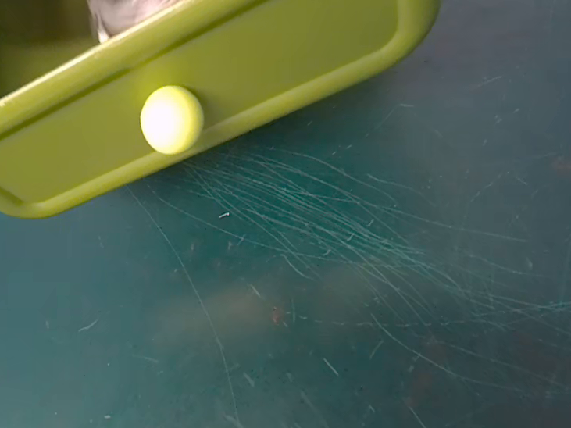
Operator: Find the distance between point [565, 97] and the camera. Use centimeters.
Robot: 29 cm
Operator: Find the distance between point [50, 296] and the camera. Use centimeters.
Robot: 30 cm
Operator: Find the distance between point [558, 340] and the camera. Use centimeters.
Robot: 23 cm
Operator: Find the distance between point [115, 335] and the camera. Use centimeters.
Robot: 28 cm
